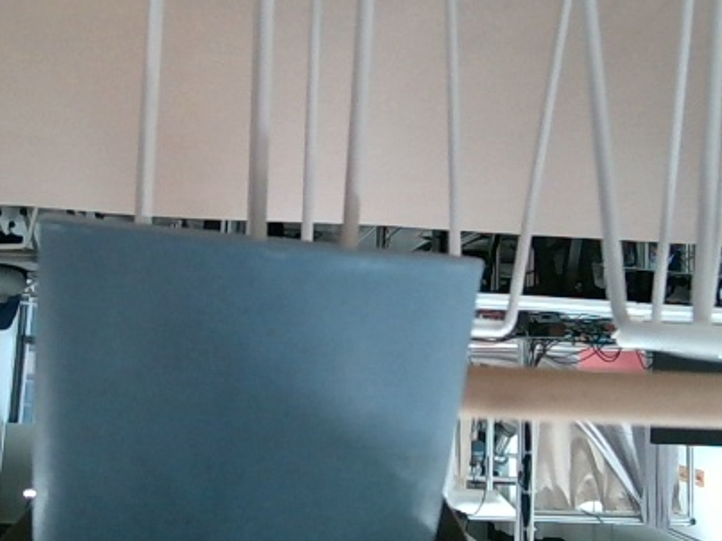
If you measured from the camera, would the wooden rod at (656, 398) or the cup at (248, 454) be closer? the cup
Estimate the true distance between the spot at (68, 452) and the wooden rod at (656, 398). 5.6 in
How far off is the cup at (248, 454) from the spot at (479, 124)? 16.8 in
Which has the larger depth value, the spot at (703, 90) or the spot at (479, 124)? the spot at (479, 124)
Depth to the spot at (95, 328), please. 3.8 in
